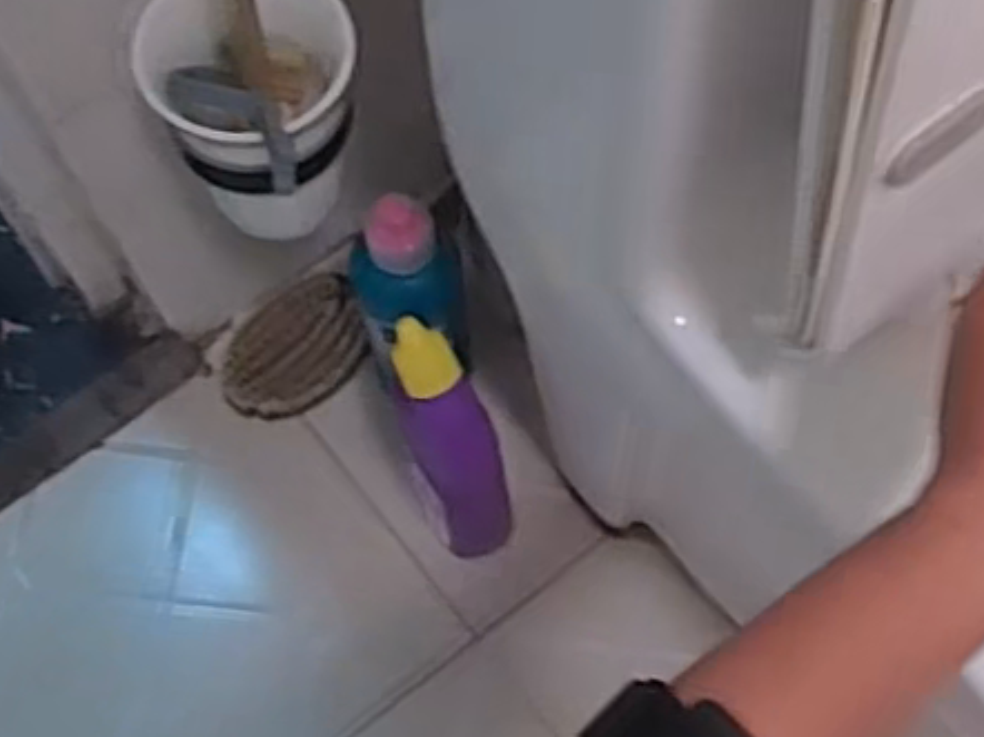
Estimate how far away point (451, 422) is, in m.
0.780
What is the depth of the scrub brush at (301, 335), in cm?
92.1
